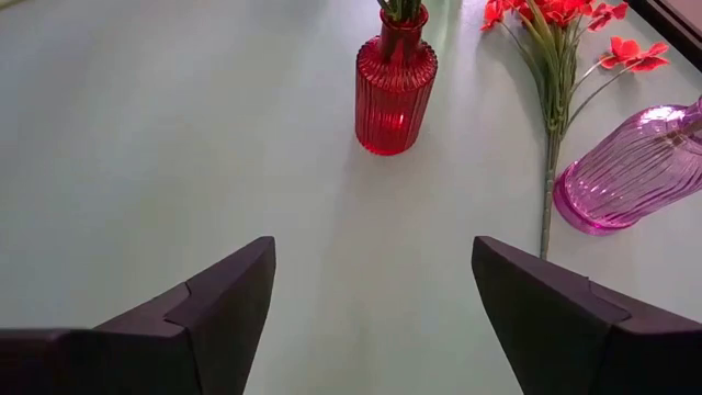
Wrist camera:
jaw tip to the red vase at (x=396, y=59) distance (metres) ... 0.173
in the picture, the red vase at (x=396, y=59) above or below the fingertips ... above
